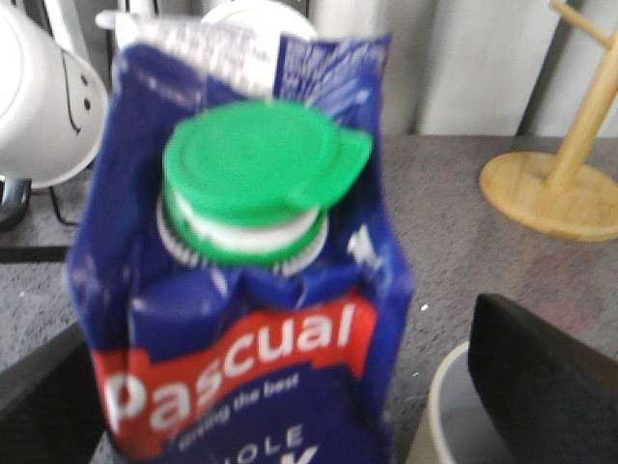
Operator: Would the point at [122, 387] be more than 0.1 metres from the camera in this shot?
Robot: No
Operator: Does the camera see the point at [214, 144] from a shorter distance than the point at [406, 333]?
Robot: Yes
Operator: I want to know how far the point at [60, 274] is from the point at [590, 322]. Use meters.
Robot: 0.350
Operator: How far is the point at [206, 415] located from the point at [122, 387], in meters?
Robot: 0.016
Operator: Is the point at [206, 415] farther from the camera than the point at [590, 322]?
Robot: No
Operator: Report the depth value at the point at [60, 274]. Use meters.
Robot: 0.318
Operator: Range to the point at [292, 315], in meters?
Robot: 0.078
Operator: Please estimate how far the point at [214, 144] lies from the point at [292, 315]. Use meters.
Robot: 0.031
